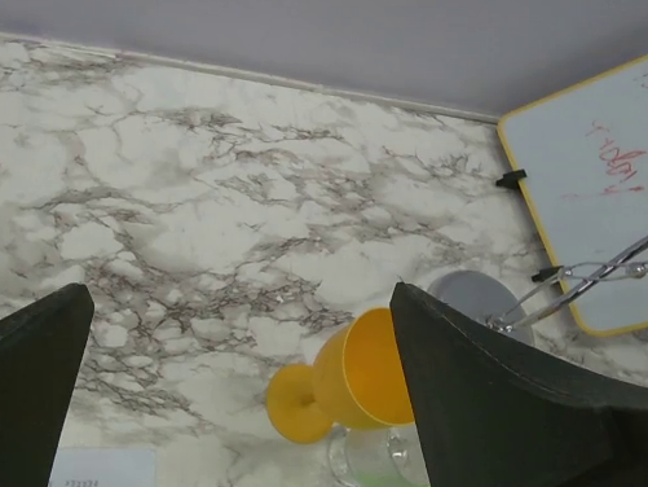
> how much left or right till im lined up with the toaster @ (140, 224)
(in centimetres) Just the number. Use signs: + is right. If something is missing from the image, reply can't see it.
can't see it
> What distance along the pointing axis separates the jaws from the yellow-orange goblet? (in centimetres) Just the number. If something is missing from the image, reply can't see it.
9.9
